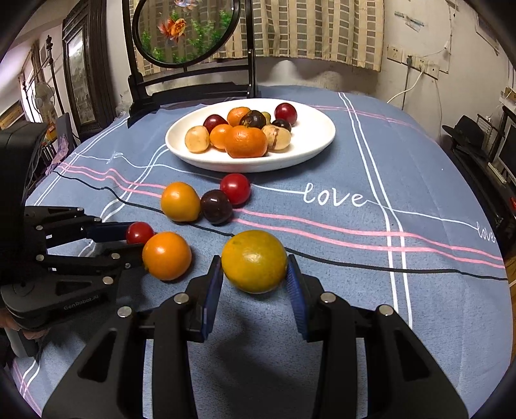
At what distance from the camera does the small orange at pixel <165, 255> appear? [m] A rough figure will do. Approximately 0.13 m.
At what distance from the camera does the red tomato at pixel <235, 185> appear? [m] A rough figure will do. Approximately 0.19 m.
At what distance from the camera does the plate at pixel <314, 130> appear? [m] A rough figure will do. Approximately 0.29 m.
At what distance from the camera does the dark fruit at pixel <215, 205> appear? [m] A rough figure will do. Approximately 0.17 m.
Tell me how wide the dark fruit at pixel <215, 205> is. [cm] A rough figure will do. Around 3 cm across.
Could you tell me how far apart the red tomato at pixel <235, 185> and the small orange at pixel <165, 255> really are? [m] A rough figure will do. 0.09 m
